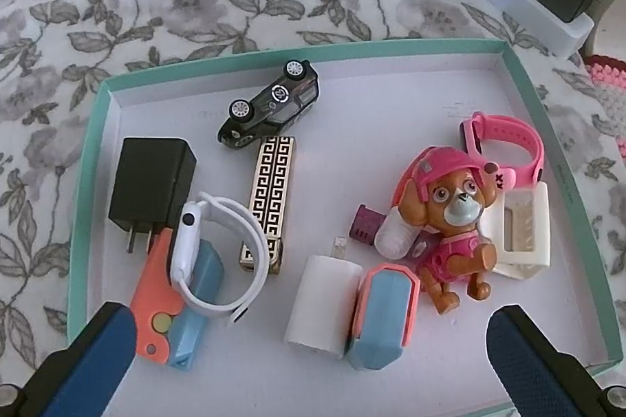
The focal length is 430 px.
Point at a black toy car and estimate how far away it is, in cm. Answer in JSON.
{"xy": [272, 111], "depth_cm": 24.6}
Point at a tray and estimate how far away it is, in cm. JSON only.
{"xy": [252, 394], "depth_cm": 19.9}
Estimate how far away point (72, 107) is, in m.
0.291
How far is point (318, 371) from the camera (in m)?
0.204
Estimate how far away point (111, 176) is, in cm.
25.9
